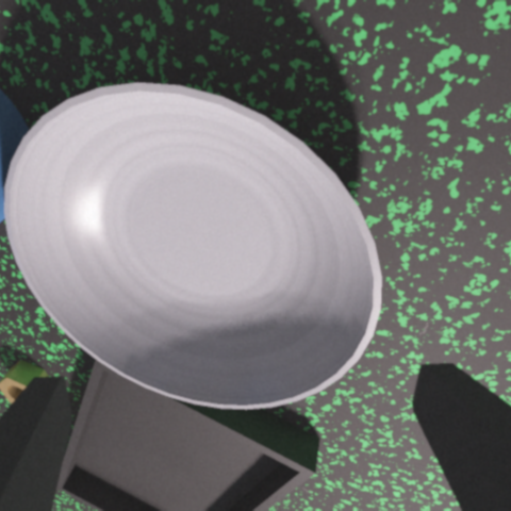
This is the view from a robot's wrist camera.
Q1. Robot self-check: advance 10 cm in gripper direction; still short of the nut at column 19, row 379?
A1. Yes.

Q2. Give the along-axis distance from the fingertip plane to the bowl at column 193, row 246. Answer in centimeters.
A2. 15.5 cm.

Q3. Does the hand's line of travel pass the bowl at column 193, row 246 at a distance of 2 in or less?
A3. Yes.

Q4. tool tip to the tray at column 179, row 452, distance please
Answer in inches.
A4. 12.9 in.

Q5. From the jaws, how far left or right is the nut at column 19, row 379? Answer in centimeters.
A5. Left 15.2 cm.

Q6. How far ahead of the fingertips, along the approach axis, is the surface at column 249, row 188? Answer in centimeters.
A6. 13.6 cm.

